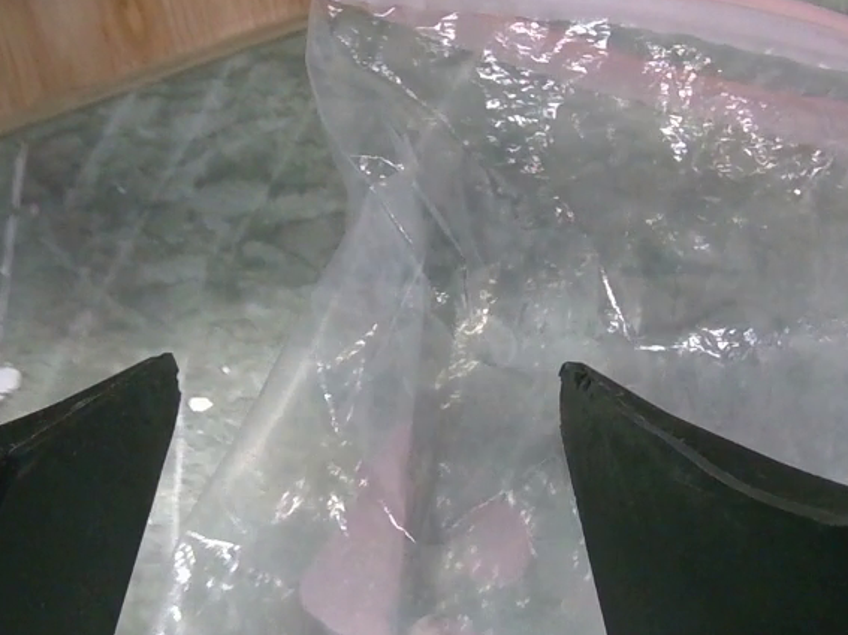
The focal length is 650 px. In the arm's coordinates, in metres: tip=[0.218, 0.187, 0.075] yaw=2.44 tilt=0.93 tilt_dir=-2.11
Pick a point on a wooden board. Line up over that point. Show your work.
Wooden board: pixel (9, 29)
Where the gripper would land: (415, 359)
Gap right in the image ≈ -0.143 m
Gap up in the image ≈ 0.118 m
Image right, in the arm's axes = (cos(yaw), sin(yaw)) = (cos(2.44), sin(2.44)) = (-0.764, 0.645)
Image up, in the arm's axes = (-sin(yaw), cos(yaw)) = (-0.645, -0.764)
Move = gap right * image right + gap up * image up = -0.143 * (-0.764, 0.645) + 0.118 * (-0.645, -0.764) = (0.033, -0.182) m
Goal = tip + move = (0.218, 0.187) + (0.033, -0.182) = (0.251, 0.005) m
Length of the move = sqrt(0.033^2 + (-0.182)^2) = 0.185 m
Lined up before the move (within 0.02 m)? 0.185 >= 0.02, so no
